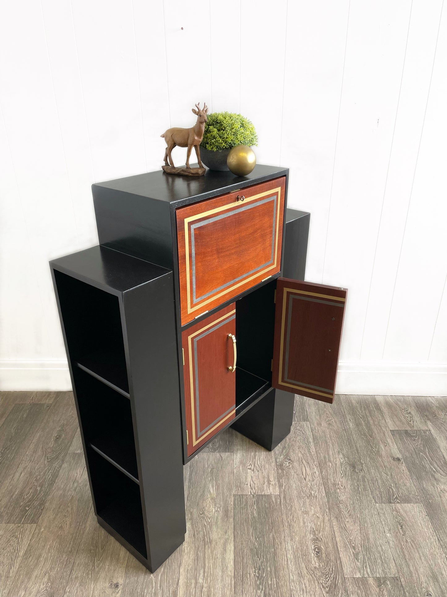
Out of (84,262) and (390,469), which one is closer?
(84,262)

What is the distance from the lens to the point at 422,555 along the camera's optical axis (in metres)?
1.64

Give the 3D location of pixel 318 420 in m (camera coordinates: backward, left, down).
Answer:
(-2.35, -0.52, 0.68)

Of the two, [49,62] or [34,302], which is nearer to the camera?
[49,62]

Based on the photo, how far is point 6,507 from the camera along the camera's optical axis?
184 cm

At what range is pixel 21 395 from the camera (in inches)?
100

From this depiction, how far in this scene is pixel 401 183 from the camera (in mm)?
2078

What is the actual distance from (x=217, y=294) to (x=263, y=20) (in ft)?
4.10

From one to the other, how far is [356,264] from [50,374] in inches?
74.0

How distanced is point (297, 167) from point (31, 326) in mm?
1699

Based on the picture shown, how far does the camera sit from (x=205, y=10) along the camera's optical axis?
5.84 feet

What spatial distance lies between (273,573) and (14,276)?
6.18 feet

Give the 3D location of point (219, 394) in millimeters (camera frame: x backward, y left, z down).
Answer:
(-1623, 14, 366)

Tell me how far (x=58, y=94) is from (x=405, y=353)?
89.8 inches

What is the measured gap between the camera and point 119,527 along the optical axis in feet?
5.46

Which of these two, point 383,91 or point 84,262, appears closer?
point 84,262

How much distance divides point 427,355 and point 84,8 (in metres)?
2.46

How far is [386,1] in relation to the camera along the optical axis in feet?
5.80

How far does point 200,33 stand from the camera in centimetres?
182

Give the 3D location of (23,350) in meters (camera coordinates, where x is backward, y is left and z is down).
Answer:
(-2.49, 1.17, 0.30)

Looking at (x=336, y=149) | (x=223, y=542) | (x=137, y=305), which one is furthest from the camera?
(x=336, y=149)

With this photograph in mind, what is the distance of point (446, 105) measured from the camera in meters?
1.92

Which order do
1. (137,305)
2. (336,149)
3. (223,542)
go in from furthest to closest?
(336,149)
(223,542)
(137,305)
